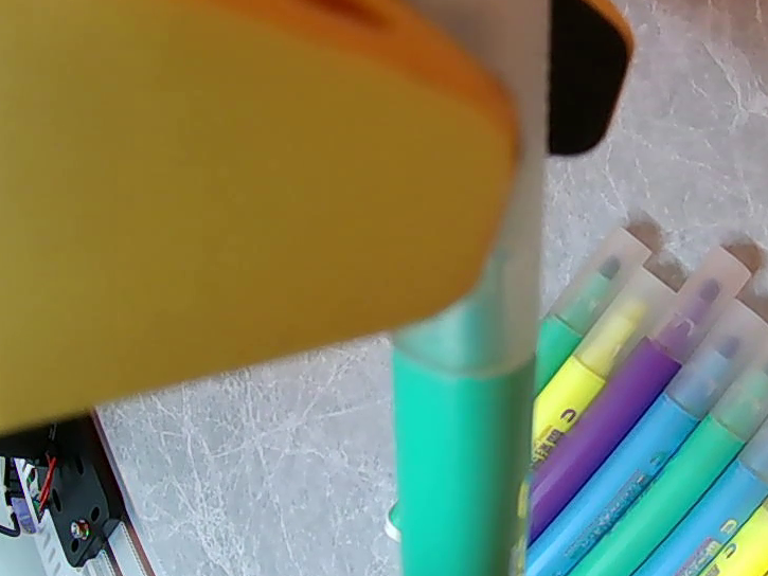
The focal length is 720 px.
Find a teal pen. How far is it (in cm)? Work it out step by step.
Location: (461, 365)
Edges: (394, 376), (532, 377)
Apparent size = sqrt((532 - 394)**2 + (377 - 376)**2) = 138 px
Real size ~ 1.3 cm
Distance = focal length * real size / apparent size = 720 * 1.3 / 138 = 6.8 cm
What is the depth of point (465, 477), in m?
0.07
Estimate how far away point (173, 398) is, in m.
0.33
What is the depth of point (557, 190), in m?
0.25
